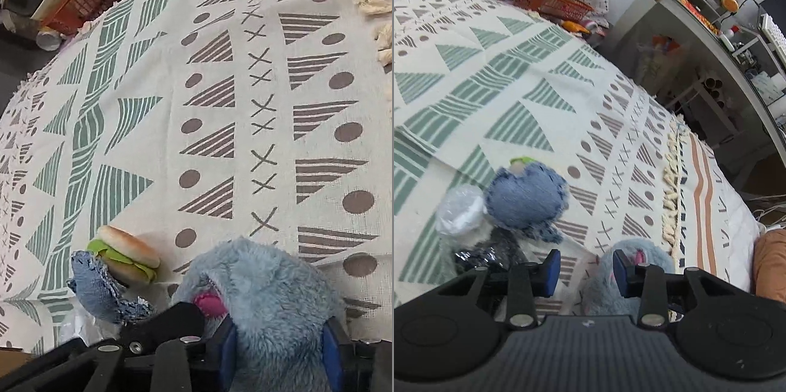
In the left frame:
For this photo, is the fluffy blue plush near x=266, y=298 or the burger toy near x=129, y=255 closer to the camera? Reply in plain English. Closer: the fluffy blue plush
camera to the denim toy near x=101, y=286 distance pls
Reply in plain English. Looks like 219 mm.
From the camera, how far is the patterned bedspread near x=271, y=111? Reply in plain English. Looks like 260 mm.
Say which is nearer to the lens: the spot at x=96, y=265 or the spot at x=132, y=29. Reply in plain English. That's the spot at x=96, y=265.
